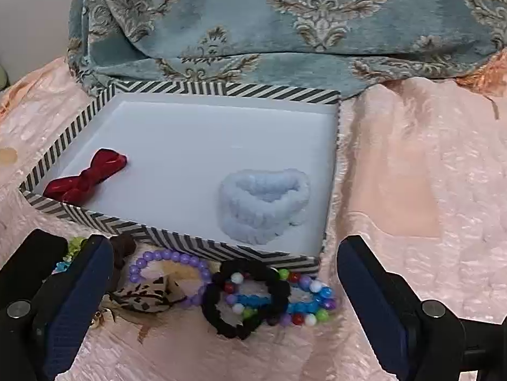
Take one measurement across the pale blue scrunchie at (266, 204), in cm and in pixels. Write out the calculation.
Physical size ≈ 7.6 cm
Edges: (217, 208), (306, 206)
Apparent size = √((306 - 217)² + (208 - 206)²) = 89 px
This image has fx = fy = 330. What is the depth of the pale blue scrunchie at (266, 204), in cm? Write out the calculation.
Distance from the camera = focal length · physical size / apparent size = 330 · 7.6 / 89 = 28.2 cm
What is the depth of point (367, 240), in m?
0.25
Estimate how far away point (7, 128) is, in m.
0.52
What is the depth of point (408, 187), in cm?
29.4
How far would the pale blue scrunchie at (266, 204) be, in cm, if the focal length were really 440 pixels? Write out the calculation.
Distance from the camera = focal length · physical size / apparent size = 440 · 7.6 / 89 = 37.6 cm
